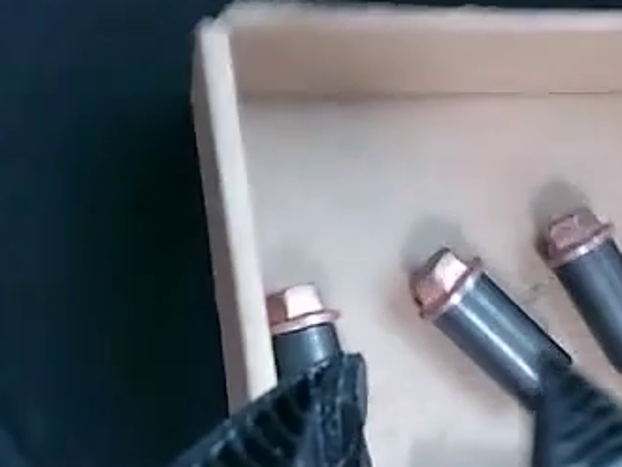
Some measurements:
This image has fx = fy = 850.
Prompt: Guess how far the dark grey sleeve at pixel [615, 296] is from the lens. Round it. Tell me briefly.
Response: The dark grey sleeve at pixel [615, 296] has a depth from the camera of 23 centimeters.

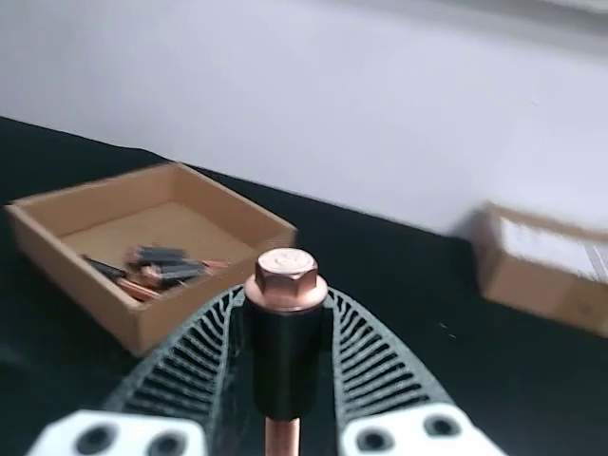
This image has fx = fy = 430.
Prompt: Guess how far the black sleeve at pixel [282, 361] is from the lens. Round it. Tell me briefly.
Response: The black sleeve at pixel [282, 361] has a depth from the camera of 11 centimeters.

